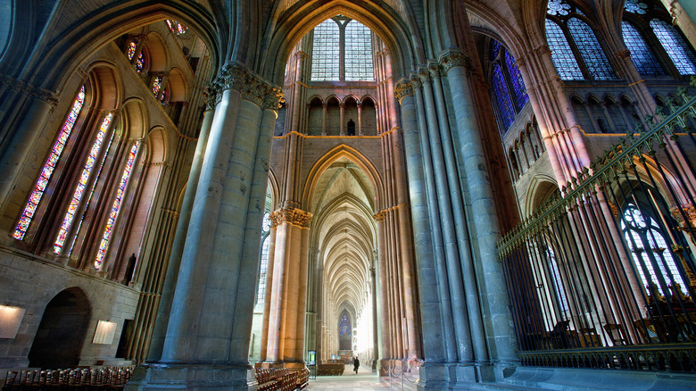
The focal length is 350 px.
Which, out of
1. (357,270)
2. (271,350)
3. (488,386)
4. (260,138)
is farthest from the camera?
(357,270)

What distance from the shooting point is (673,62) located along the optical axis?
18.8m

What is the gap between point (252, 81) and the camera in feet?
27.0

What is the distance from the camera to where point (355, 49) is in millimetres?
22297

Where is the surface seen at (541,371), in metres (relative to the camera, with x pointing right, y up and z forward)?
(2.43, -2.21, 4.46)

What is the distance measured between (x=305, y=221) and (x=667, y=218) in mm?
14149

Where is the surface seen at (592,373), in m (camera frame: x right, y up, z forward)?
(2.50, -1.82, 3.62)

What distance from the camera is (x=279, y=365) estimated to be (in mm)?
13000

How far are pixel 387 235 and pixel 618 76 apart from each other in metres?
14.5

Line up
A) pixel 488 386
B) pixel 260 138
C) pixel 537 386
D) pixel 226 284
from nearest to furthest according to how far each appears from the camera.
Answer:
pixel 537 386, pixel 488 386, pixel 226 284, pixel 260 138

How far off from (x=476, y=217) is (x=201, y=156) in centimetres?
610

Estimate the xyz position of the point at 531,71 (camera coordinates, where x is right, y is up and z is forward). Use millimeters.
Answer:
(7916, 5335, 15312)

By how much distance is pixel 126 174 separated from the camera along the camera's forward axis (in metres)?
15.6

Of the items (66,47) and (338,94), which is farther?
(338,94)

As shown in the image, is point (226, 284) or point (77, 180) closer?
point (226, 284)

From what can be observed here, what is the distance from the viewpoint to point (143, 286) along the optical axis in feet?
51.5

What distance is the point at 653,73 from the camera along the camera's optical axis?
1869cm

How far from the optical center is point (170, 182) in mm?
17359

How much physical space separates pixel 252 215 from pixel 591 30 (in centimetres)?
2253

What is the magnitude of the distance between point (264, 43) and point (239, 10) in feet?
3.12

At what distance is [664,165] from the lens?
49.6ft

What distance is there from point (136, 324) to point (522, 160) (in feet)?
68.4
